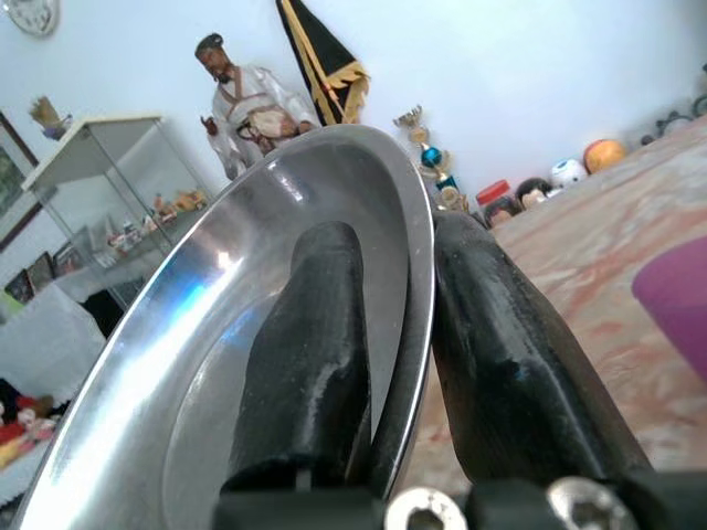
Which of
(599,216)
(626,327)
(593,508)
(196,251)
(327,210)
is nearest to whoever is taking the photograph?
(593,508)

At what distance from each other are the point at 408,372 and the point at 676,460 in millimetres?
254

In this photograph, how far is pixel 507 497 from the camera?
0.07m

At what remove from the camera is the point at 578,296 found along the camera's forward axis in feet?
1.57

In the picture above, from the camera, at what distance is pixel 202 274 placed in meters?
0.22

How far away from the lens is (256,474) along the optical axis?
71 mm

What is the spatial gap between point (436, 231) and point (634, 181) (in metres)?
0.70

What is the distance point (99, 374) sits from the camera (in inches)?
8.20

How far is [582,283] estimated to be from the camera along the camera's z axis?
49.9 centimetres

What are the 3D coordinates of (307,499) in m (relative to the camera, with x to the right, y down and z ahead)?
(-0.007, 0.037, 0.069)

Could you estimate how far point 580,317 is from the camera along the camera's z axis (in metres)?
0.44

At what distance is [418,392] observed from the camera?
0.226 ft

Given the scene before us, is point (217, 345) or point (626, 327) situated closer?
point (217, 345)

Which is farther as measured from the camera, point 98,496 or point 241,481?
point 98,496

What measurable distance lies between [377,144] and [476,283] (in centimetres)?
7.0

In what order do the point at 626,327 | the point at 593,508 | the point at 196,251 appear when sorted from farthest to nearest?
the point at 626,327 > the point at 196,251 > the point at 593,508

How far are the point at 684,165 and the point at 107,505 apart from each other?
0.74m

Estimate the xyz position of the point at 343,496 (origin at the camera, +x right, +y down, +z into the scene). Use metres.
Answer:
(-0.002, 0.037, 0.070)

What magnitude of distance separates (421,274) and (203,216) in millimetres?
161

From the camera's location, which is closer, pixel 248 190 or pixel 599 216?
pixel 248 190

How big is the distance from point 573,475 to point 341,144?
0.369 feet

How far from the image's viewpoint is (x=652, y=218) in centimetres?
53.0

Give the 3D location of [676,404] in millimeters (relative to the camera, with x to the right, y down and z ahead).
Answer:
(199, 87, 273)
